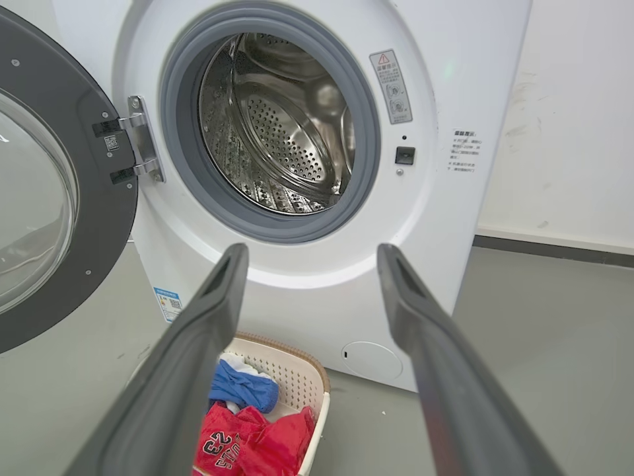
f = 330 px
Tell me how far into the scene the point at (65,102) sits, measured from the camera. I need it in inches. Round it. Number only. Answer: 16
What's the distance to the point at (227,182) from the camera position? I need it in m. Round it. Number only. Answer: 0.62
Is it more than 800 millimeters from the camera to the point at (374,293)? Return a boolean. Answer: false
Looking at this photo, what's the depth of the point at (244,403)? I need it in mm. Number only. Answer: 569
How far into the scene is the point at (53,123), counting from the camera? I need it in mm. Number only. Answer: 406
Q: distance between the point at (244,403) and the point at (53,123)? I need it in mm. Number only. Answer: 518
